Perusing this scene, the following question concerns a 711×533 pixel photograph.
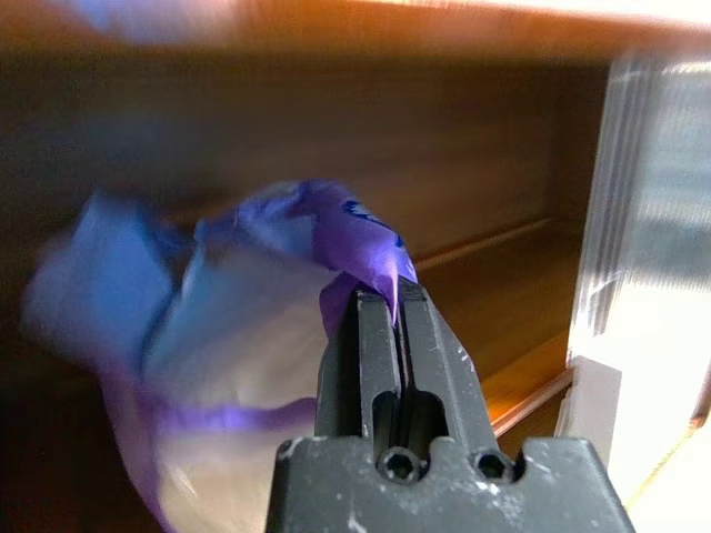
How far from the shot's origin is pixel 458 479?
57 mm

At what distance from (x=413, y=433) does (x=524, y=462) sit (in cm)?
1.9

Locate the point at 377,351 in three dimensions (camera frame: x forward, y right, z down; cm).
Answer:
(7.7, 0.4, 1.5)

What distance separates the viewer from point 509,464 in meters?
0.062

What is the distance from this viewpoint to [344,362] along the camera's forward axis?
0.078m

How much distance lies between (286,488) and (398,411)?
2.4cm

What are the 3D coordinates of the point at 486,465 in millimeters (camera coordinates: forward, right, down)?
(63, 19, 29)

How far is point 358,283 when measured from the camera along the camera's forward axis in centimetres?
9.5

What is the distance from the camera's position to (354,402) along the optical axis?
0.070 meters

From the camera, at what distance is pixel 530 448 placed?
2.44 inches

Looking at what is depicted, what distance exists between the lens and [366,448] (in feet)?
0.199

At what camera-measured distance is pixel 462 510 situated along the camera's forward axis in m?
0.054

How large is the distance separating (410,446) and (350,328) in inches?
0.93

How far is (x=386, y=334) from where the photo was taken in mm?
80

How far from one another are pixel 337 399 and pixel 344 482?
0.017m

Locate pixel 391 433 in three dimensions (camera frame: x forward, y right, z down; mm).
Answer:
(73, 6, 28)
